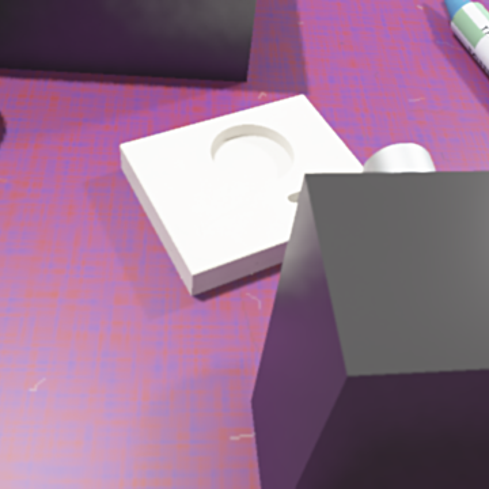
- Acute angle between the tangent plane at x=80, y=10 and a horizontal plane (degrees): 90°
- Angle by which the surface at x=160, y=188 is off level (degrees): 0°
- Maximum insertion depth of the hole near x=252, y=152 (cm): 0.6 cm
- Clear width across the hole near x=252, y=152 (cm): 3.4 cm
